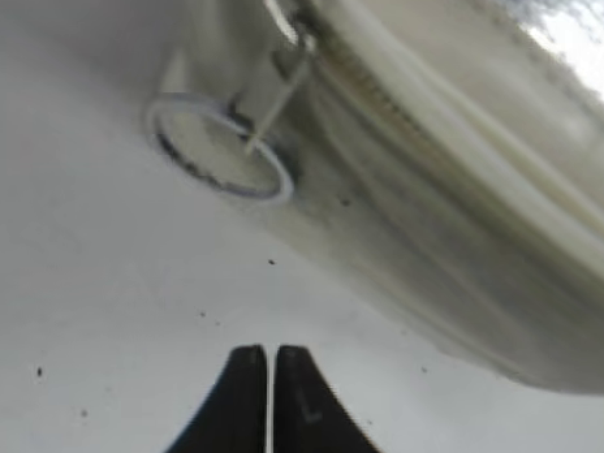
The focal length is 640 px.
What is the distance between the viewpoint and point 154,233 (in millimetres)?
213

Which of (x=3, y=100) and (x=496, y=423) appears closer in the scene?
(x=3, y=100)

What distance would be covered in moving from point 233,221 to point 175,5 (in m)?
0.079

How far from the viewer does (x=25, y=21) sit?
0.207 metres

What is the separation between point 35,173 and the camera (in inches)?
8.02

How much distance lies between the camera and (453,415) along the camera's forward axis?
0.237 m

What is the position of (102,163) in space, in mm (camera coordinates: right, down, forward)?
(-67, -21, 210)

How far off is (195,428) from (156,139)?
145mm

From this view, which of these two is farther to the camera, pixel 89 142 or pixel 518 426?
pixel 518 426

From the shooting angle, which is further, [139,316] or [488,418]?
[488,418]

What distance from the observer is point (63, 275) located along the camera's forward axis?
0.203 metres

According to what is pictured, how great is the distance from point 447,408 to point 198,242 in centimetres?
10.7

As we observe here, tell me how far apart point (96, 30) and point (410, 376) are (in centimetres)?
16.3

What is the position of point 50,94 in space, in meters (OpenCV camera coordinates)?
(-0.083, -0.044, 0.207)

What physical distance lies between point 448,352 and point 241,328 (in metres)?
0.076

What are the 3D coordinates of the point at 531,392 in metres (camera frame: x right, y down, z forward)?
(0.085, 0.061, 0.247)

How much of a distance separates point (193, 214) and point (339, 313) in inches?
2.45

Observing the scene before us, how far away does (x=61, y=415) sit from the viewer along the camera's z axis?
200mm

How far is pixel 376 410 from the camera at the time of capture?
0.229 meters

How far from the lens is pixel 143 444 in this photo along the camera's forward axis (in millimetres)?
206

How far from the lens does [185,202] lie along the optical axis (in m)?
0.217
